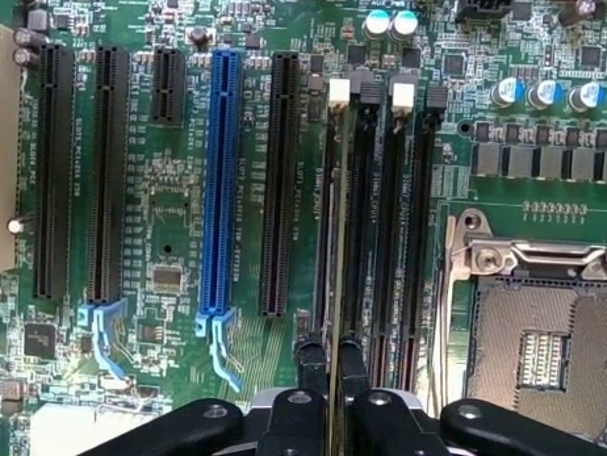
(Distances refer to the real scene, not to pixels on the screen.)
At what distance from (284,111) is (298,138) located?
0.012 metres

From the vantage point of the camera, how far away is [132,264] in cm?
18.7

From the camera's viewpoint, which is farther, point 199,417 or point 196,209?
point 196,209

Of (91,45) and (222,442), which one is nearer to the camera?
(222,442)

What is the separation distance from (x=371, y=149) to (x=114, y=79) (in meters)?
0.091

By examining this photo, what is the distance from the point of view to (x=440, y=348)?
0.176m

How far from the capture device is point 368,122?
0.172 meters

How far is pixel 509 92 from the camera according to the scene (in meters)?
0.170

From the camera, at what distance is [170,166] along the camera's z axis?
0.184 meters

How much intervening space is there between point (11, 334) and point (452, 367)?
16.2 centimetres

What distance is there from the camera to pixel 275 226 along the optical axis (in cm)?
17.7

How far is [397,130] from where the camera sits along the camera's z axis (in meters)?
0.173

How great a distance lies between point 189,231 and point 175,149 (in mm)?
30

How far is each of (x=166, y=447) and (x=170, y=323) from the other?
10.2 centimetres

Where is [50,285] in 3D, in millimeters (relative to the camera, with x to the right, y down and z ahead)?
(-89, 20, 179)

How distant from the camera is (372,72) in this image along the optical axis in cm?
17.7

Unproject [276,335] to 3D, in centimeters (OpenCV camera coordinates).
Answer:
(-1.0, 3.9, 18.7)

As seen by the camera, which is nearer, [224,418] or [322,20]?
[224,418]

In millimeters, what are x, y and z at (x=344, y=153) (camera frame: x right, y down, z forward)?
(14, -26, 178)

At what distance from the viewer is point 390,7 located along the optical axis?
0.177 meters

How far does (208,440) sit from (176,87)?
4.81 inches
